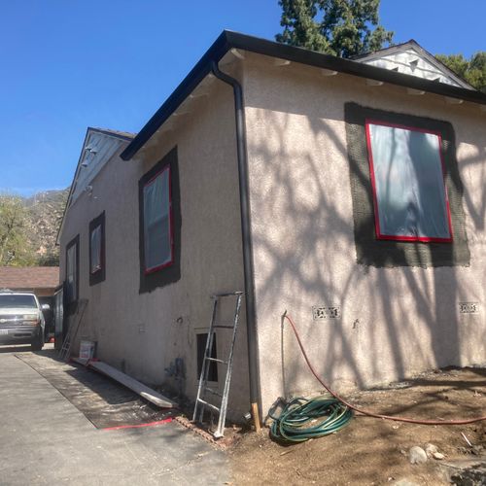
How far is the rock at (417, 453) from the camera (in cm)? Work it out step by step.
Opposite edges: (408, 456), (427, 456)
Real size: about 15.3 cm
Apparent size = 427 - 408 = 19 px
Focal length: about 500 px
Distance from the camera = focal length * real size / apparent size = 500 * 15.3 / 19 = 402.6 cm
